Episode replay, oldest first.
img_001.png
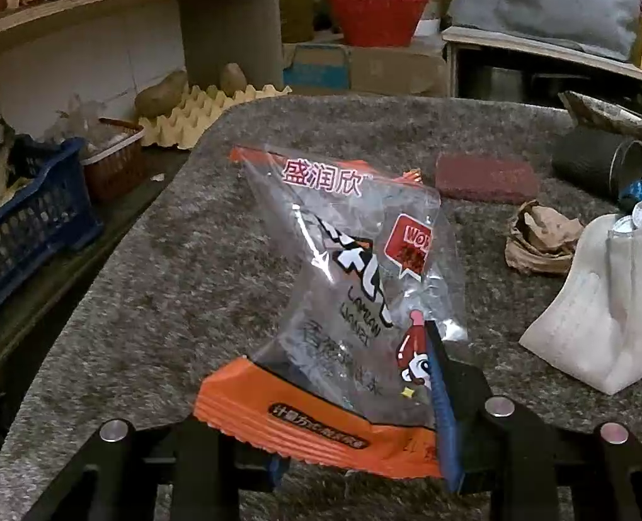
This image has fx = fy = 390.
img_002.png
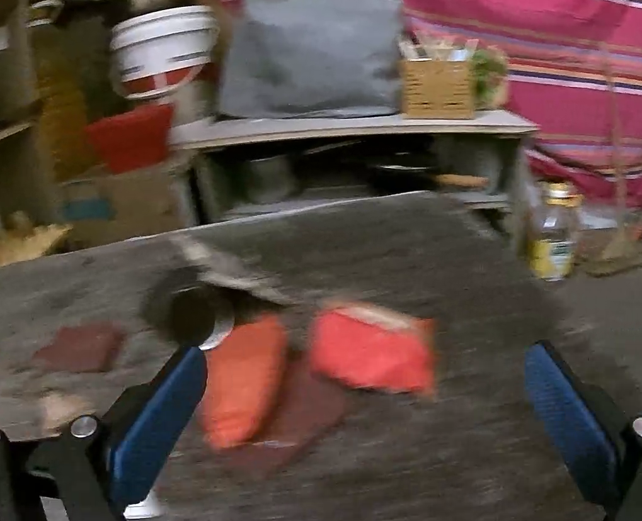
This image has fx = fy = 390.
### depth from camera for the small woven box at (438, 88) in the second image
741 mm

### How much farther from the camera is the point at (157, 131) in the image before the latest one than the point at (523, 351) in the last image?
386 mm

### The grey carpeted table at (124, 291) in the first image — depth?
230 mm

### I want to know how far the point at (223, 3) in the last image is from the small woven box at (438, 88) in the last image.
754 mm

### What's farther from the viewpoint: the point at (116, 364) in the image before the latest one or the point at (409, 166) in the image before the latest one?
the point at (409, 166) in the image before the latest one

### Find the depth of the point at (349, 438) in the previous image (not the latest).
76 mm

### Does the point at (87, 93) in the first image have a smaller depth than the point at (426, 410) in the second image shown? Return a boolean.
false

